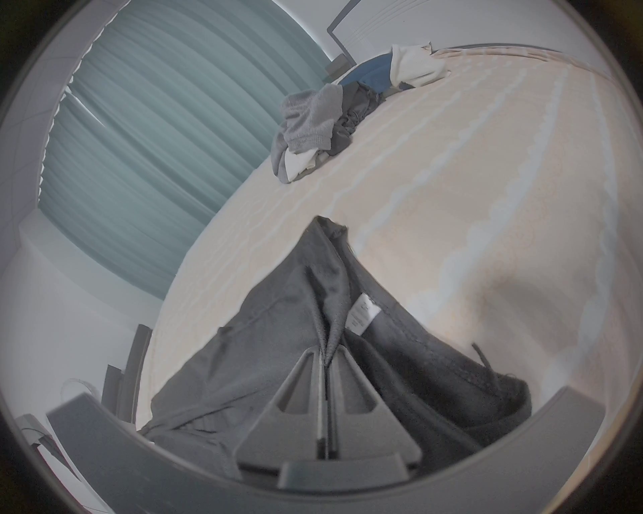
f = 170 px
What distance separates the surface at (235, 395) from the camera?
0.13 m
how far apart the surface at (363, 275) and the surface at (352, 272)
0.01 m
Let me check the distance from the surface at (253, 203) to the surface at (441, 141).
0.49 m
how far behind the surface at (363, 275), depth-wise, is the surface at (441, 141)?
0.02 m
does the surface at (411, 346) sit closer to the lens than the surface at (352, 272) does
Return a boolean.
true
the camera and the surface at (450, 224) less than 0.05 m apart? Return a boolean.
false
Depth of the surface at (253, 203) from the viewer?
0.49 m
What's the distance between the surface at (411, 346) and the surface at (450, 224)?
0.08 m
